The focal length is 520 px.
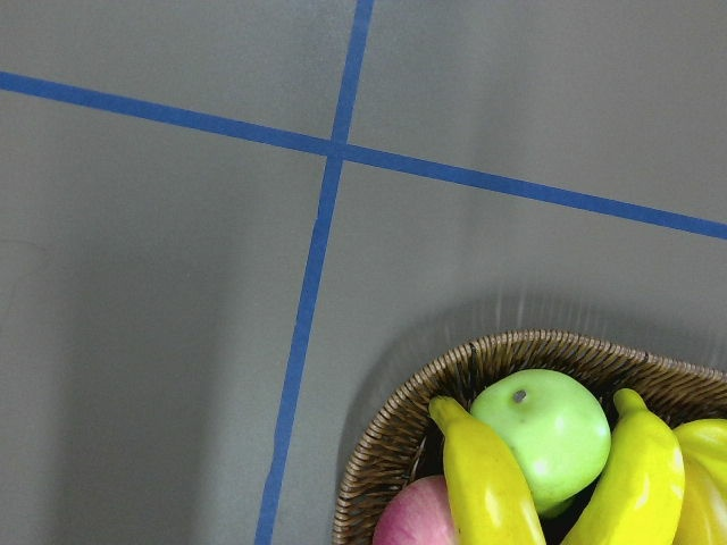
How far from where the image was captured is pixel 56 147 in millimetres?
306

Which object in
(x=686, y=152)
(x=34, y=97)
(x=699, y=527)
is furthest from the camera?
(x=686, y=152)

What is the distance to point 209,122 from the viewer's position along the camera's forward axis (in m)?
0.32

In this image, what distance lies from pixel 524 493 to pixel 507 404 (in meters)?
0.05

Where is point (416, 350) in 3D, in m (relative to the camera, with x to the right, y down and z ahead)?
(0.033, 0.051, 0.333)

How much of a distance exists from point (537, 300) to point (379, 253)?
0.11 meters

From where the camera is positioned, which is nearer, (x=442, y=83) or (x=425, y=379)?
(x=425, y=379)

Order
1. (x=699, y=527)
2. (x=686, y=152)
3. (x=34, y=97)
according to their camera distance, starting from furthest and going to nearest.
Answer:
(x=686, y=152)
(x=34, y=97)
(x=699, y=527)

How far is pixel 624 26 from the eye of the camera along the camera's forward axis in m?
0.34

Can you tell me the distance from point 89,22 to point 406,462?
321 mm

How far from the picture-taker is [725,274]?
1.162ft

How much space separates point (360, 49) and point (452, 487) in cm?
25.5

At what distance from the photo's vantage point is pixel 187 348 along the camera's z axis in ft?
1.04

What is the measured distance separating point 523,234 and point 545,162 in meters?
0.05

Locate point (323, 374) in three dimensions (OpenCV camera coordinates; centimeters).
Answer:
(-2.5, 6.5, 32.7)

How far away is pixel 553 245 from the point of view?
0.34m

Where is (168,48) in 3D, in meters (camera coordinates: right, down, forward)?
(-0.116, -0.133, 0.312)

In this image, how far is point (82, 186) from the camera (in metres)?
0.31

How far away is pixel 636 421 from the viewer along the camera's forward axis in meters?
0.27

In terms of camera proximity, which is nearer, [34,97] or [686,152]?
[34,97]

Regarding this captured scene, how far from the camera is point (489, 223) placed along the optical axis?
0.34 metres

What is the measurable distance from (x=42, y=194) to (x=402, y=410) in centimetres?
24.4

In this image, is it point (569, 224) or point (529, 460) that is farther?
point (569, 224)
